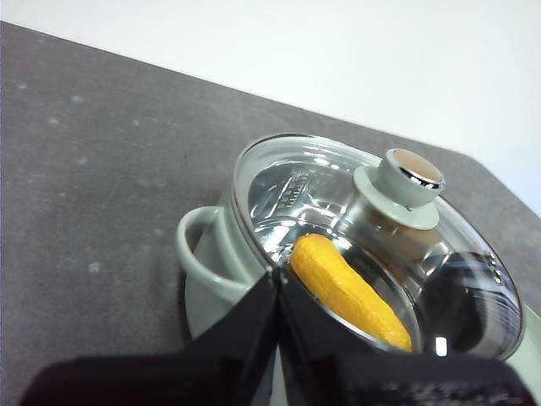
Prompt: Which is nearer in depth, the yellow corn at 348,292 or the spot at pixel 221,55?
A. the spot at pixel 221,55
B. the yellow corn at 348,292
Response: B

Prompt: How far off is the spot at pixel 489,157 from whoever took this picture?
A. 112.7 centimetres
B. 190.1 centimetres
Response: A

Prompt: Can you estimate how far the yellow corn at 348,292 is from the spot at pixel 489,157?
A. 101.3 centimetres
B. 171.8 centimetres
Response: A

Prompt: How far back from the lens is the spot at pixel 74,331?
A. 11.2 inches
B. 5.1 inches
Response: A

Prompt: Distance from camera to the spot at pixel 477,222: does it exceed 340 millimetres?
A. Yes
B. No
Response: A

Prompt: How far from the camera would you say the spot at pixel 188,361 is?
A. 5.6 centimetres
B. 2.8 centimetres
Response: A

